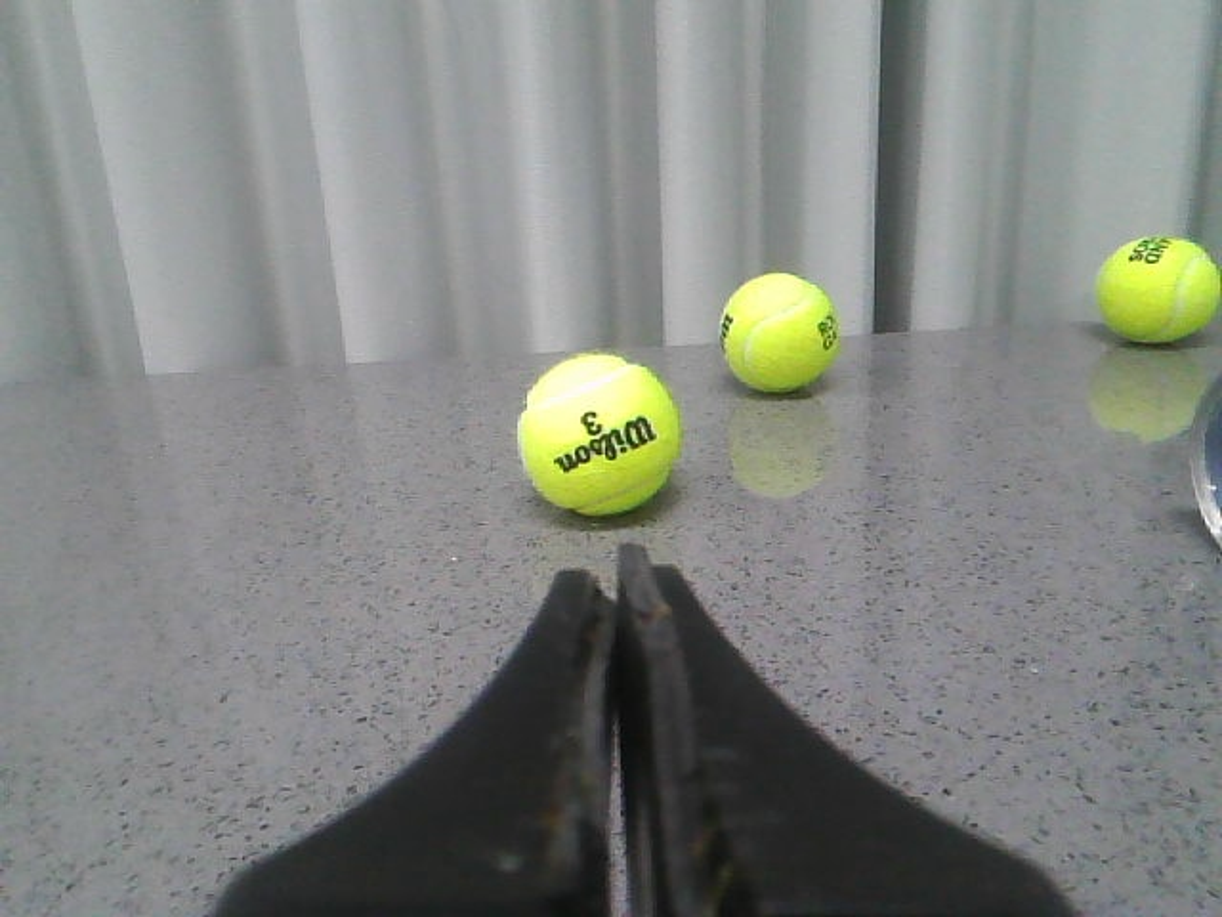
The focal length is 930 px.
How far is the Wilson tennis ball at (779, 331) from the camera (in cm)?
52.0
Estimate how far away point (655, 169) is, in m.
0.640
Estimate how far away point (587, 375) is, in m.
0.378
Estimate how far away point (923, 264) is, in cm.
65.6
